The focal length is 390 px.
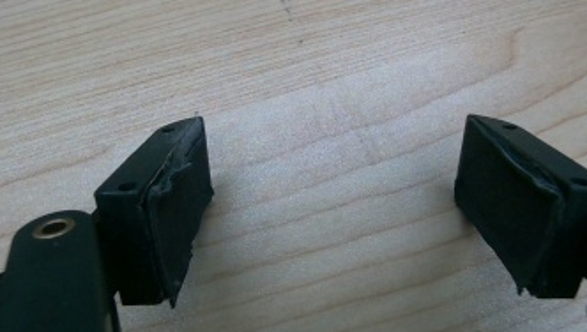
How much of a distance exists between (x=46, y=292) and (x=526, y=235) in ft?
0.26

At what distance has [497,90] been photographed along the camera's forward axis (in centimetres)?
11.7

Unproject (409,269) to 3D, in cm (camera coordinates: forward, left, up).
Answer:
(9.6, -2.9, -2.6)

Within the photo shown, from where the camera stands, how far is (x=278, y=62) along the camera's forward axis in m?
0.12

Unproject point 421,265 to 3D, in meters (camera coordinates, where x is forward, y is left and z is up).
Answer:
(0.096, -0.032, -0.025)

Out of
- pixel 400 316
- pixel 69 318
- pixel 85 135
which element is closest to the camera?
pixel 69 318

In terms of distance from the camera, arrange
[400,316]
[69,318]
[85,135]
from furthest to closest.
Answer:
[85,135]
[400,316]
[69,318]

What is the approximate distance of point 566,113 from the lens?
0.370 feet

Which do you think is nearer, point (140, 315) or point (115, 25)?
point (140, 315)

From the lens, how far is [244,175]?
0.11 metres

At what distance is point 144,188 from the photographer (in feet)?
0.22

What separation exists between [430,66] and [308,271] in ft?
0.25

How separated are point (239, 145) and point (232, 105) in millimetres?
14

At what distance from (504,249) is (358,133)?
0.167 feet

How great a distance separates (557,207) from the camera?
0.06 m

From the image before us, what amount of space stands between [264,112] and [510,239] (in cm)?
7.3

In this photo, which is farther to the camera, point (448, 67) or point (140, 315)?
point (448, 67)

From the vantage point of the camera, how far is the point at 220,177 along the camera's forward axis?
0.353 ft

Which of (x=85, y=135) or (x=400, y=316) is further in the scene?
(x=85, y=135)

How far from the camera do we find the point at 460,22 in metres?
0.13

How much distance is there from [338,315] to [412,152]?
0.160 feet

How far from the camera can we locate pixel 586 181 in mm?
63

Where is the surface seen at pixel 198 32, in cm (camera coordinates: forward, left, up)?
(12.9, 3.2, 4.5)
